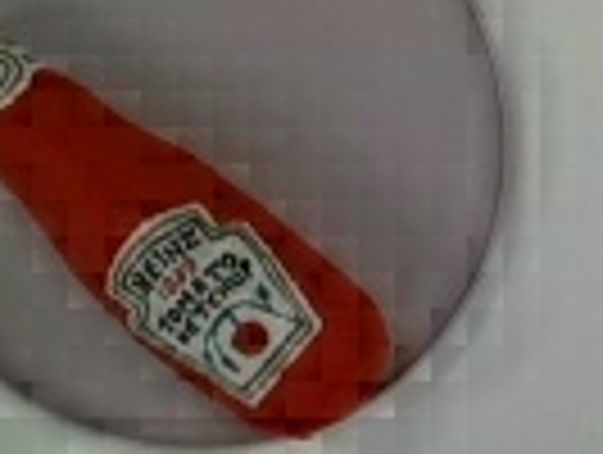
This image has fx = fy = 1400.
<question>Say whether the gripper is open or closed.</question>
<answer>The gripper can't be seen in this photo, so I can't tell whether it is open or closed.</answer>
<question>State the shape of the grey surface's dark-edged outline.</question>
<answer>Its visible outline is curved, like part of a circle.</answer>
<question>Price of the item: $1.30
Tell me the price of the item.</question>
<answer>It costs $1.30.</answer>
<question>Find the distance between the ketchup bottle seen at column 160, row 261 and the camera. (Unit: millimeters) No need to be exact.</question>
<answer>526 mm</answer>
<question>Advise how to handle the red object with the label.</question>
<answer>Grip it gently around its narrower part and lift it slowly so it doesn't slip or roll.</answer>
